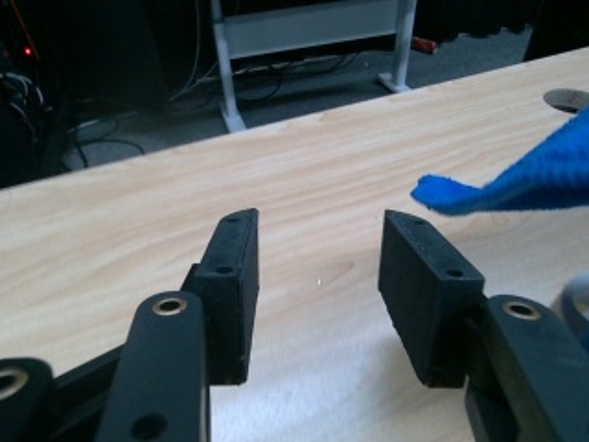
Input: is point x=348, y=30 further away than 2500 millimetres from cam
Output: nope
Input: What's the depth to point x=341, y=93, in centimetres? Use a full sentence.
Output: Measured from the camera, point x=341, y=93 is 177.0 centimetres away.
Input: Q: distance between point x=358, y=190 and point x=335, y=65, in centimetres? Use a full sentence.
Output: In the real scene, point x=358, y=190 and point x=335, y=65 are separated by 185.0 centimetres, point to point.
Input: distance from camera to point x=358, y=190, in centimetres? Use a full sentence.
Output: In this image, the depth of point x=358, y=190 is roughly 29.1 centimetres.
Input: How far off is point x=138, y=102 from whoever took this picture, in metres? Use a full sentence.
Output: The distance from the camera to point x=138, y=102 is 1.426 metres.
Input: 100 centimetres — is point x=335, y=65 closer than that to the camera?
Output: nope
